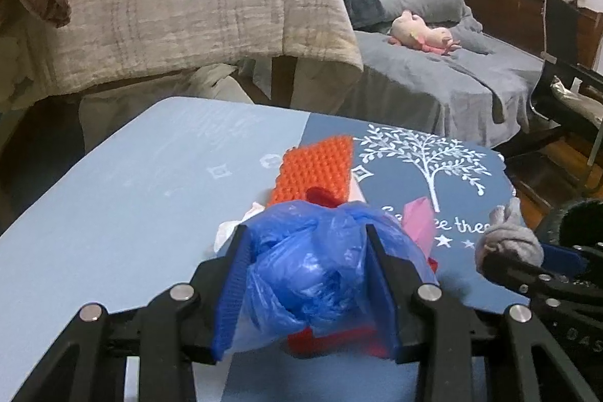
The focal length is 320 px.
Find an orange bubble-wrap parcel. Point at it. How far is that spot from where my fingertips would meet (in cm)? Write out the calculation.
Where the fingertips would meet: pixel (305, 240), depth ≈ 13.1 cm
Orange bubble-wrap parcel: pixel (316, 171), depth ≈ 26.0 cm
Forward = object depth - fingertip depth = 26.0 - 13.1 = 12.9 cm
Right of the fingertips ≈ 0.8 cm
Down from the fingertips ≈ -2.4 cm
Straight-line distance = sqrt(forward^2 + right^2 + down^2) = sqrt(12.9^2 + 0.8^2 + (-2.4)^2) = 13.1 cm
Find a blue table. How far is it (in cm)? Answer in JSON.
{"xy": [109, 210], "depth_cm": 27.9}
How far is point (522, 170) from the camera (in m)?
1.350
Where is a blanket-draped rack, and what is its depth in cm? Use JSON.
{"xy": [201, 7], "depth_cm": 54.6}
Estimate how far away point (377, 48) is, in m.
1.141
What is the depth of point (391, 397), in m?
0.157
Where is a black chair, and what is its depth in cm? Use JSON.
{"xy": [562, 27], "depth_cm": 102.3}
